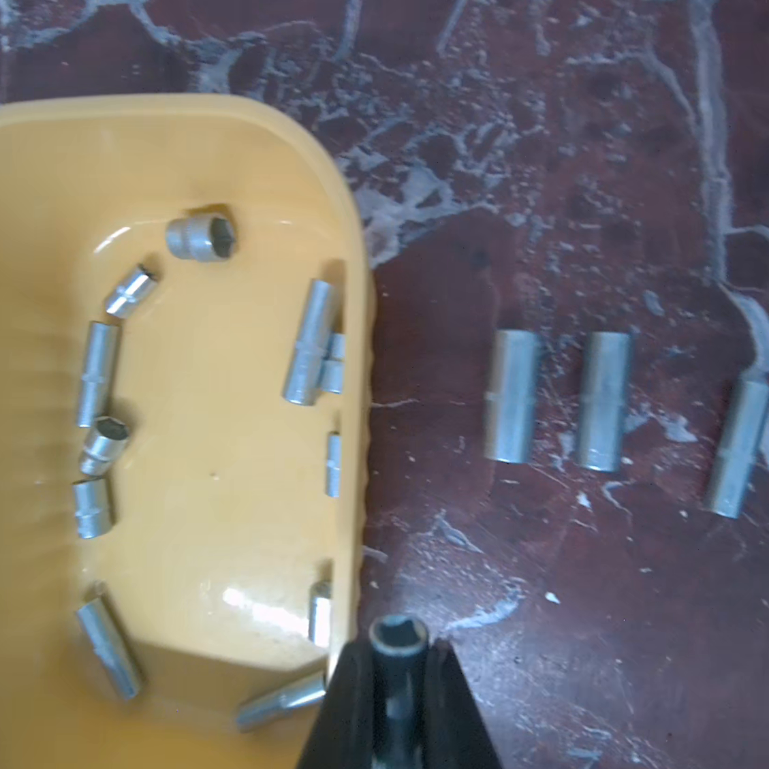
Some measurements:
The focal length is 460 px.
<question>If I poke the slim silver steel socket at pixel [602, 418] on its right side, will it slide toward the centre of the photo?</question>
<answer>yes</answer>
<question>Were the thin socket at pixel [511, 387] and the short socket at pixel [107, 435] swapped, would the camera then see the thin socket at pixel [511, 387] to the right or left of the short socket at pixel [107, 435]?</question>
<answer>left</answer>
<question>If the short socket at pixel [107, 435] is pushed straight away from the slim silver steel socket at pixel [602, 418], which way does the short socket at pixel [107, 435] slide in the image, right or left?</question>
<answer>left</answer>
